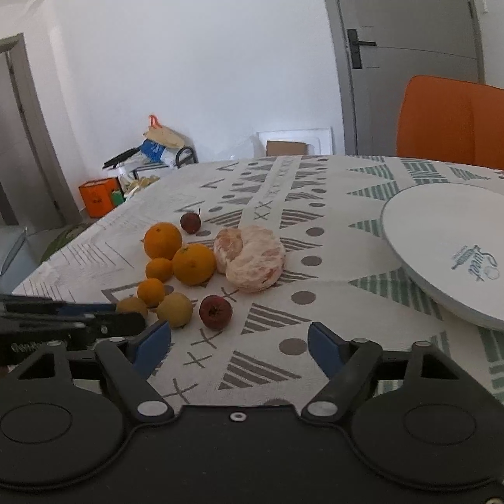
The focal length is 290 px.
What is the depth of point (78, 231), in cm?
236.6
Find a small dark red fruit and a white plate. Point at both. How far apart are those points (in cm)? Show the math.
Small dark red fruit: pixel (215, 310), depth ~ 20.6 cm
White plate: pixel (467, 244), depth ~ 21.7 cm
Difference in the image plane ~ 24.4 cm
Depth difference = 21.7 - 20.6 = 1.1 cm
Distance = sqrt(difference in the image plane**2 + depth difference**2) = sqrt(24.4**2 + 1.1**2) = 24.4 cm
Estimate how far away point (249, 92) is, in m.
1.551
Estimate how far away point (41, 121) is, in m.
1.953
